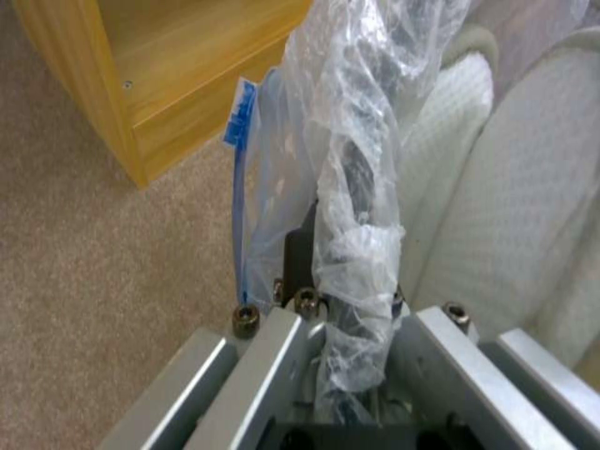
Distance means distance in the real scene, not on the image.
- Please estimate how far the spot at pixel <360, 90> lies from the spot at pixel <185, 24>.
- 555 mm
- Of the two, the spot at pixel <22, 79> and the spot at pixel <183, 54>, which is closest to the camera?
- The spot at pixel <183, 54>
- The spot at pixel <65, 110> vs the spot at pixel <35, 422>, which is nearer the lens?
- The spot at pixel <35, 422>
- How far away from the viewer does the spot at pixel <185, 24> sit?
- 552 mm
